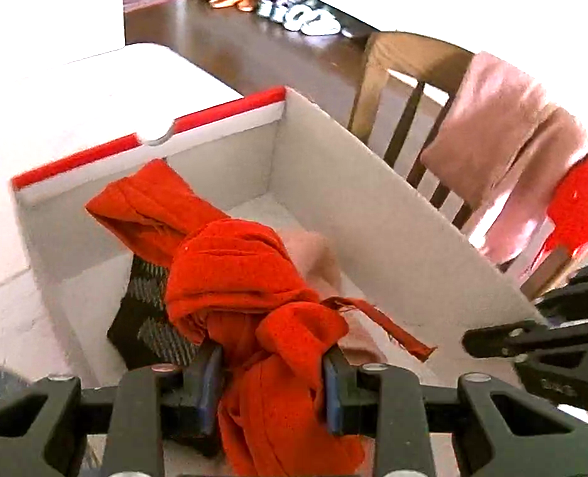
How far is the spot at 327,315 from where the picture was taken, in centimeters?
13.9

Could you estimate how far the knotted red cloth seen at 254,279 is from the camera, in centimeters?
14.1

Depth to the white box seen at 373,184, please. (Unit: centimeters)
30.7

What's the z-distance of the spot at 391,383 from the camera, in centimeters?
9.7

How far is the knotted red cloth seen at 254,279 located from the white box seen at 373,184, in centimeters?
18.4

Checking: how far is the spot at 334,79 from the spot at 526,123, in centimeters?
154.3

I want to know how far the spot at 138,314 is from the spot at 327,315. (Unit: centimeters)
19.2

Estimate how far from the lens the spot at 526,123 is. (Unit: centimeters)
57.6

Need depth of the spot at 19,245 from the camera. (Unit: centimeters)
34.0

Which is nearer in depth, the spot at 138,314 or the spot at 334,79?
spot at 138,314

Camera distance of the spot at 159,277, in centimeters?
31.3

